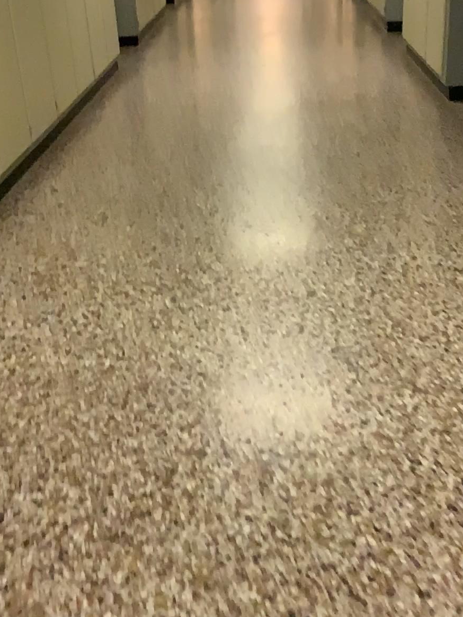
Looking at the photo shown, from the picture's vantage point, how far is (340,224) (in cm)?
375

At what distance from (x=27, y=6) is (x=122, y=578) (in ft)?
12.5

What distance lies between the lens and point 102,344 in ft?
9.45

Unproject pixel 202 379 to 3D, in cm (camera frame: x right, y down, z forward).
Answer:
(-9, 22, 264)

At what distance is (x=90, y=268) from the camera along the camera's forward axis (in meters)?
3.46

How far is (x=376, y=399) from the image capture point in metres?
2.48

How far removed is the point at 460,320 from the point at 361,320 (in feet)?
1.10

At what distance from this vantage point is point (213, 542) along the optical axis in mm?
1986

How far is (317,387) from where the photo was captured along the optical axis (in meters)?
2.56

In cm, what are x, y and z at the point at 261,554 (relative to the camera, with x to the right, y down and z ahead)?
(7, 56, 194)

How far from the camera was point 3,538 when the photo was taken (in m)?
2.05

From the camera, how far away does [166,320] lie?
119 inches

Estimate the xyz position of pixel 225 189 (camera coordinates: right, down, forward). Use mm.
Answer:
(-28, -604, 4273)

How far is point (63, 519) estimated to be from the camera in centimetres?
209
